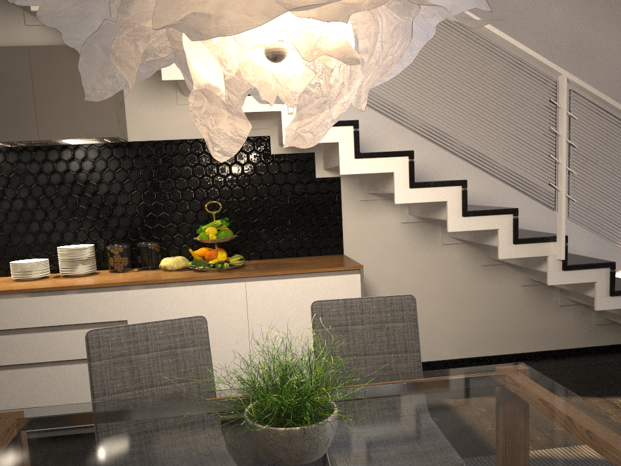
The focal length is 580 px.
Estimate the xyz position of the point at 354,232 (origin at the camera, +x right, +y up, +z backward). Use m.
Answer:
(0.31, 0.00, -4.04)

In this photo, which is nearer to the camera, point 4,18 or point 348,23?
point 348,23

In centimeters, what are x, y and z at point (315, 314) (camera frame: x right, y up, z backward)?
(2, -32, -229)

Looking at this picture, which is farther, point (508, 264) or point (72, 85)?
point (508, 264)

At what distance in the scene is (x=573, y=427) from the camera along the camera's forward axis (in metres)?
1.50

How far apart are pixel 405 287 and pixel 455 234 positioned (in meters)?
0.51

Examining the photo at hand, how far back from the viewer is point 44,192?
12.2 ft

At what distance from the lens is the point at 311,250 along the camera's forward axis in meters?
3.99

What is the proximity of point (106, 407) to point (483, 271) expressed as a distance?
3.07m

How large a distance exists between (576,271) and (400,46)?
2.52 metres

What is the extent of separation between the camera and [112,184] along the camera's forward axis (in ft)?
12.4

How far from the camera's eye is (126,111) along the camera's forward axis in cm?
377

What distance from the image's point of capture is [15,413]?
1777 mm

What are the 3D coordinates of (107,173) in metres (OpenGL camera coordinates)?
(-1.31, 0.39, -3.77)

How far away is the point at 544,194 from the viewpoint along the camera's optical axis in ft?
10.5

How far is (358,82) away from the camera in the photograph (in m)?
1.37

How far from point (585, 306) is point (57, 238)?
3778 mm

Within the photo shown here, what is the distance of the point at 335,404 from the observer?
1.43 m

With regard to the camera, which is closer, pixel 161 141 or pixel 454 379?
pixel 454 379

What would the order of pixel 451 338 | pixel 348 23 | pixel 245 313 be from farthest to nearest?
1. pixel 451 338
2. pixel 245 313
3. pixel 348 23

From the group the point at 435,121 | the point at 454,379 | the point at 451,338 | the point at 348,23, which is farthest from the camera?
the point at 451,338

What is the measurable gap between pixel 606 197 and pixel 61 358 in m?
3.18

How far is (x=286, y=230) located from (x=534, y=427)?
2.61 meters
